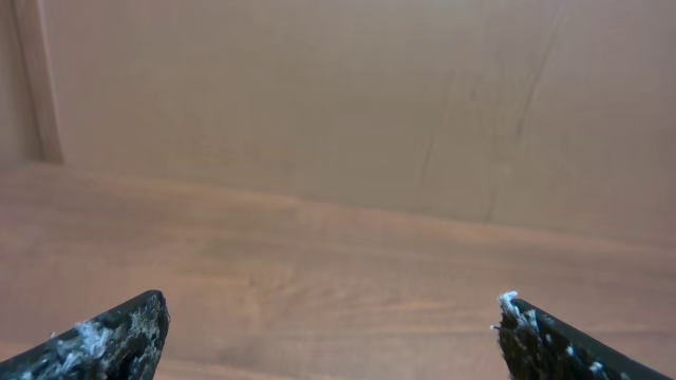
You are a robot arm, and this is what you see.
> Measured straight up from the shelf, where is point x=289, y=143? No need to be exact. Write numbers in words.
ten centimetres
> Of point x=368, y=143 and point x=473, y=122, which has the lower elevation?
point x=368, y=143
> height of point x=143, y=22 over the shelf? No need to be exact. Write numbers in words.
twenty-seven centimetres
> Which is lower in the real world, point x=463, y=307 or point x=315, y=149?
point x=463, y=307
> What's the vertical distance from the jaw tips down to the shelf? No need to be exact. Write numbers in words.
twenty-one centimetres
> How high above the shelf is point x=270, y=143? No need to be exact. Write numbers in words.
nine centimetres
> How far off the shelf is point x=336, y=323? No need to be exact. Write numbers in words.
zero centimetres
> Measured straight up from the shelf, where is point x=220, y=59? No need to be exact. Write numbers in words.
twenty-three centimetres
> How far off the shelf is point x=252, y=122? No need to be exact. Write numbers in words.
thirteen centimetres
